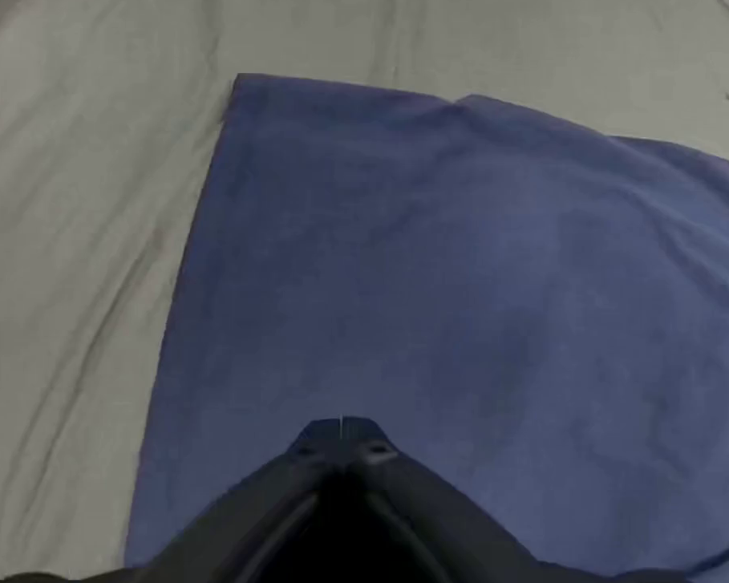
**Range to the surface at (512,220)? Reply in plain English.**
The surface at (512,220) appears at a camera distance of 23.4 centimeters.

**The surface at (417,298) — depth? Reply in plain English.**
The camera sees the surface at (417,298) at a depth of 20.8 centimeters.

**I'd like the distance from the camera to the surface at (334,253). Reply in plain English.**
The camera is separated from the surface at (334,253) by 21.1 centimeters.

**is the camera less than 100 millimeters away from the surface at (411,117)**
No.

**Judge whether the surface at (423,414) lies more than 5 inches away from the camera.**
Yes.

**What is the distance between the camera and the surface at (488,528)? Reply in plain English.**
From where the picture was taken, the surface at (488,528) is about 7.1 centimeters away.

